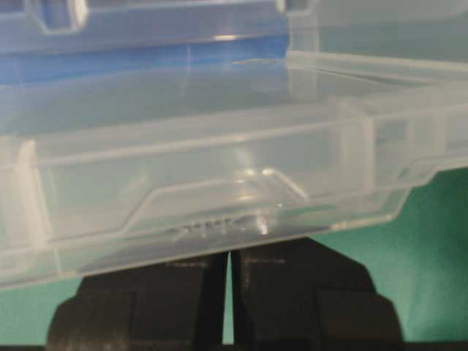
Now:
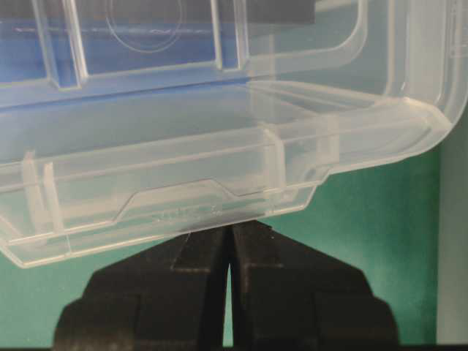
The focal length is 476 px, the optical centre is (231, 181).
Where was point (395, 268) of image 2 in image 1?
[447, 272]
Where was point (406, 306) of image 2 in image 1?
[458, 315]
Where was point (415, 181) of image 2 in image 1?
out of view
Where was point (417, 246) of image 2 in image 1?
out of view
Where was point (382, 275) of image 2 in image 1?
[432, 279]
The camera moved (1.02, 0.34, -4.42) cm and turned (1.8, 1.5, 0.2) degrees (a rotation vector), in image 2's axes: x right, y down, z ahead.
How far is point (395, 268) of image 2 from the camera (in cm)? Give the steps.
Match in image 1: (447, 272)
Lens distortion: small
With the camera's turn undone = (447, 272) rotated by (-1.8, -1.5, -0.2) degrees = (434, 286)
Shift in x = 434 − 395 = 39 px
Pixels from centre = 434 − 231 = 203 px
Depth = (focal length × move right − pixels from centre × move ahead) / shift = (476 × 1.02 − 203 × (-4.42)) / 39 = (485.52 − (-897.26)) / 39 = 1382.78 / 39 = 35.5 cm
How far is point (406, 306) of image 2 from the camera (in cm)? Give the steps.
Match in image 1: (458, 315)
Lens distortion: small
With the camera's turn undone = (458, 315) rotated by (-1.8, -1.5, -0.2) degrees = (445, 329)
Shift in x = 445 − 406 = 39 px
Pixels from centre = 445 − 231 = 214 px
Depth = (focal length × move right − pixels from centre × move ahead) / shift = (476 × 1.02 − 214 × (-4.42)) / 39 = (485.52 − (-945.88)) / 39 = 1431.4 / 39 = 36.7 cm
